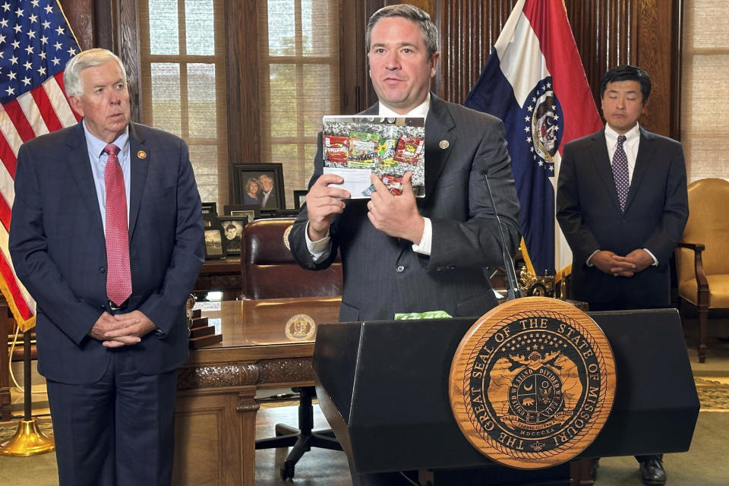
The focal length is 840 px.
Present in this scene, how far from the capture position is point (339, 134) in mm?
1320

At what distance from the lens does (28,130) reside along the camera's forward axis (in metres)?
4.00

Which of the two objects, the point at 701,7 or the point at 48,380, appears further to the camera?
the point at 701,7

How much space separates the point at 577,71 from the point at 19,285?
3142 mm

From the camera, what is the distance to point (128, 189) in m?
2.44

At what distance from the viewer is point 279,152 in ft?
20.4

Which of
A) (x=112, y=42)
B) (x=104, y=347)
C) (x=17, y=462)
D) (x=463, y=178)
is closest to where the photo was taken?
(x=463, y=178)

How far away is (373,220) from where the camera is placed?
1.37 metres

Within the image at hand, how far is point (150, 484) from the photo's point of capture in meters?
2.43

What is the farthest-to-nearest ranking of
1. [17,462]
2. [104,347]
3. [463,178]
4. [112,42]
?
[112,42]
[17,462]
[104,347]
[463,178]

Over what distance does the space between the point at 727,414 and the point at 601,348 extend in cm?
380

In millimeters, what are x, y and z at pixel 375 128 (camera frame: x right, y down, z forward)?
(17, -177, 1295)

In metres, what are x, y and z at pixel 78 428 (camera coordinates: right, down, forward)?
(-0.80, 0.52, 2.35)

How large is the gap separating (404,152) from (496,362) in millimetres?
445

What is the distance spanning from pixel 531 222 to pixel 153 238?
2.62 meters

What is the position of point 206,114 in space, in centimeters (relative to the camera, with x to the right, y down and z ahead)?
(-115, -94, 612)

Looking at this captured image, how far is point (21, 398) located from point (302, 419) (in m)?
2.11

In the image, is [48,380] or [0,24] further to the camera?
[0,24]

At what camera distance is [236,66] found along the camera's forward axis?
6102 millimetres

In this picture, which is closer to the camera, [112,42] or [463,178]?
[463,178]

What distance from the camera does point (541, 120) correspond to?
4.61 meters

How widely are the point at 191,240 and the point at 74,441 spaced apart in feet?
2.16

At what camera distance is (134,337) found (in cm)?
234
